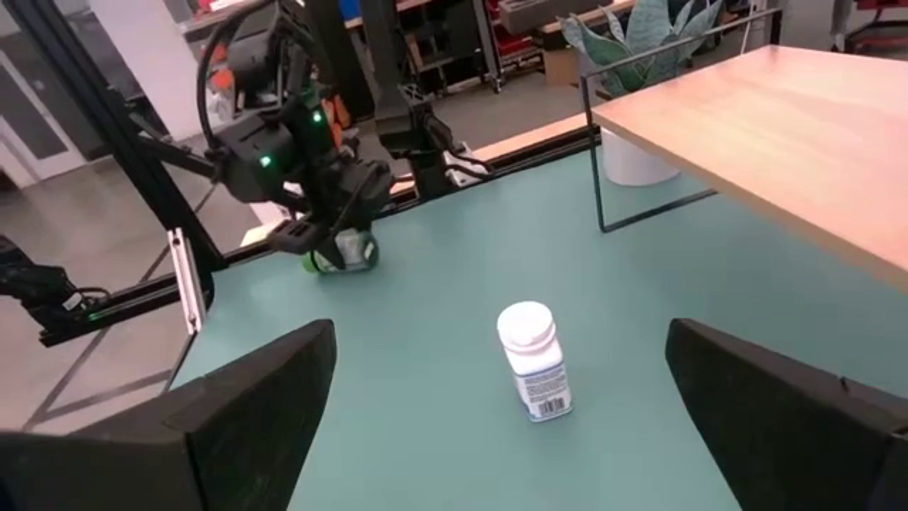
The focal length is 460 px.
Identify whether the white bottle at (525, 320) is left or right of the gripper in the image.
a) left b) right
b) right
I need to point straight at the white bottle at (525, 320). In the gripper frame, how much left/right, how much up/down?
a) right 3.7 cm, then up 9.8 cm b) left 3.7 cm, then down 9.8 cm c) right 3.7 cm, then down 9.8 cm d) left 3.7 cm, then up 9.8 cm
c) right 3.7 cm, then down 9.8 cm
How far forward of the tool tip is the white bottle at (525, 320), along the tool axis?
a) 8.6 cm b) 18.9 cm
b) 18.9 cm
